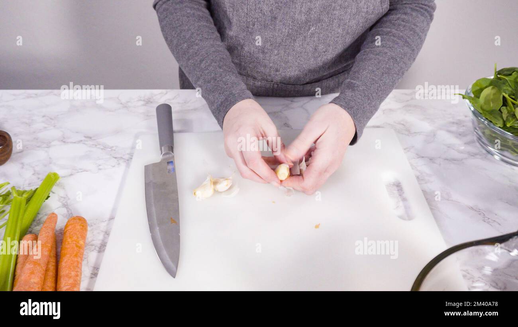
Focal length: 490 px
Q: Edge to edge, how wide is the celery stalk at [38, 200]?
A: 2.2 centimeters.
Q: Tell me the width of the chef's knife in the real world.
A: 5.3 centimeters.
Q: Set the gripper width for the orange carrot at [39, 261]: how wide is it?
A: 2.8 centimeters.
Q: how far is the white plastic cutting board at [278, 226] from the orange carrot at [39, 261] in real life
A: 36.8 centimeters.
